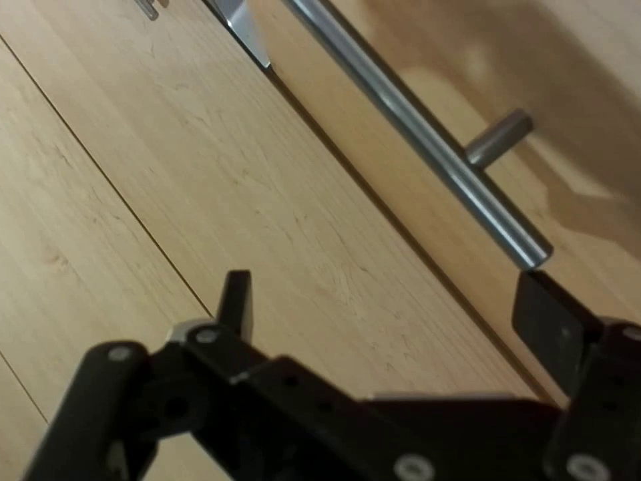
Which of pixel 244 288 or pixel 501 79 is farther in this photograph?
pixel 501 79

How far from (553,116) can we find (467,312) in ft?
0.64

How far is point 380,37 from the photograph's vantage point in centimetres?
47.5

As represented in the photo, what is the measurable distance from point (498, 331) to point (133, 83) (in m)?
0.49

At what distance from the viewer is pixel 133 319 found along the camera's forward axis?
65.1 centimetres

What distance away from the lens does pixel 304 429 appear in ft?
0.26

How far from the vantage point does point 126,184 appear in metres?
0.61

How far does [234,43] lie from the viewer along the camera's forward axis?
1.699ft

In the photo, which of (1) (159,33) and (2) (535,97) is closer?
(2) (535,97)

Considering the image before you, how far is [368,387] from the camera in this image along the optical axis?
1.766ft

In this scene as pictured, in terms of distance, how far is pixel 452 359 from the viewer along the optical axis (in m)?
0.50

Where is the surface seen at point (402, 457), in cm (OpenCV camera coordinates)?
(1.2, 3.2, 7.2)

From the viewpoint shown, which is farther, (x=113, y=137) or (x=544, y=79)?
(x=113, y=137)

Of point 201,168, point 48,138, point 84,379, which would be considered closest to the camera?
point 84,379

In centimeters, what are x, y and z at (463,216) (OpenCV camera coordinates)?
(13.6, -2.3, 47.5)

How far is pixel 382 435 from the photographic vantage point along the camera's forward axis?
76 mm

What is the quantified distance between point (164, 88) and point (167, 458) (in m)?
0.50

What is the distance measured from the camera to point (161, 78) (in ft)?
1.83

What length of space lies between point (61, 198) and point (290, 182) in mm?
352

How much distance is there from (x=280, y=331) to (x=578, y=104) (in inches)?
14.59

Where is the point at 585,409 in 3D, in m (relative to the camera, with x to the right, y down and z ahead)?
(0.045, 0.029, 0.087)

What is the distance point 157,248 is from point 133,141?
0.14 meters

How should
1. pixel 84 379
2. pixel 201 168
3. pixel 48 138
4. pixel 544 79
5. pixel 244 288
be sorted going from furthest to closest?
pixel 48 138
pixel 201 168
pixel 544 79
pixel 244 288
pixel 84 379
